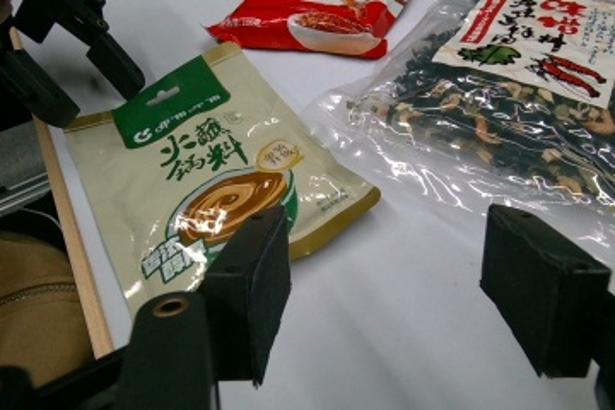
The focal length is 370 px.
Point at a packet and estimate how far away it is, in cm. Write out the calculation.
Position in the image: (202, 154)
Edges: (100, 231), (304, 129)
Span in pixels = √((304 − 100)² + (231 − 129)²) = 228 px
Actual span ≈ 12.6 cm
Distance = focal length × actual span ÷ span in pixels = 370 × 12.6 ÷ 228 = 20.4 cm
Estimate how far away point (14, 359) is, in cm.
17.1
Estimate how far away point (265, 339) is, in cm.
7.9
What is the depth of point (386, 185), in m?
0.202
